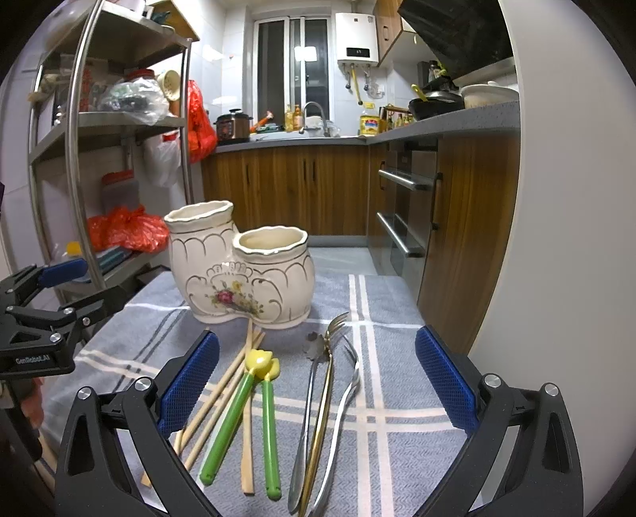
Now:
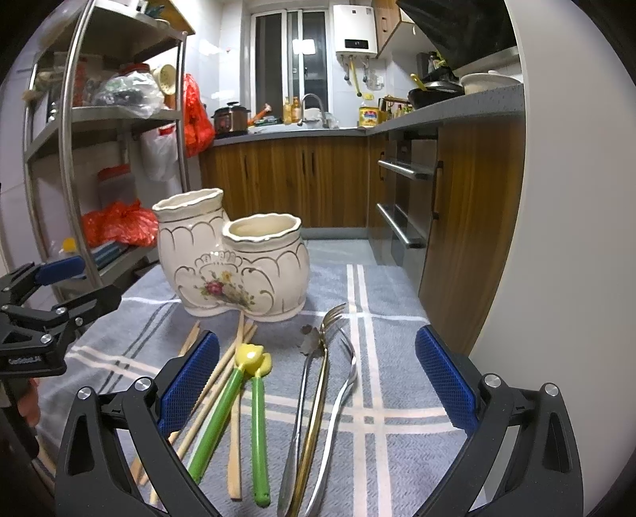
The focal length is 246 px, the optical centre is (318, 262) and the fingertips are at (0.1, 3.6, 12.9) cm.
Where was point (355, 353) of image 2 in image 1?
[358, 358]
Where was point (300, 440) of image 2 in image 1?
[308, 438]
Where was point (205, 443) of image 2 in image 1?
[218, 442]
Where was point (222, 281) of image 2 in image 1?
[233, 290]
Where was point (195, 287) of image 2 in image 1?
[206, 295]
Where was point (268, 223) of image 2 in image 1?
[276, 236]
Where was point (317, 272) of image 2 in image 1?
[321, 282]
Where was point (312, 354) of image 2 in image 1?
[318, 360]
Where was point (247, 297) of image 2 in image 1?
[256, 306]
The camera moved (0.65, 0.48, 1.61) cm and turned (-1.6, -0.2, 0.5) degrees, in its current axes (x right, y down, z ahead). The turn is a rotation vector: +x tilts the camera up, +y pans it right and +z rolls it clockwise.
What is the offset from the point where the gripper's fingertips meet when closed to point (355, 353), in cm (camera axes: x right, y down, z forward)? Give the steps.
Same point in image 1: (358, 358)
Lens distortion: small
Without the rotation = (358, 358) rotated by (1.6, 0.2, -0.5) degrees = (359, 350)
Disparity in x = 359 − 355 = 4 px, too small to triangulate
Depth ≈ 21.3 cm
Right of the camera ≈ 3.4 cm
Down from the camera ≈ 8.3 cm
From the fingertips = (right, down, depth) − fingertips = (3.4, 8.3, 21.3) − (0.1, 3.6, 12.9) = (3.3, 4.7, 8.4) cm
Between the fingers? no
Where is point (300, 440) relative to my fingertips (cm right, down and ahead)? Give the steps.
Same point in image 1: (308, 438)
Lens distortion: too large to triangulate
Depth ≈ 13.7 cm
Right of the camera ≈ -1.3 cm
Down from the camera ≈ 12.4 cm
From the fingertips = (right, down, depth) − fingertips = (-1.3, 12.4, 13.7) − (0.1, 3.6, 12.9) = (-1.4, 8.8, 0.8) cm
Between the fingers? no
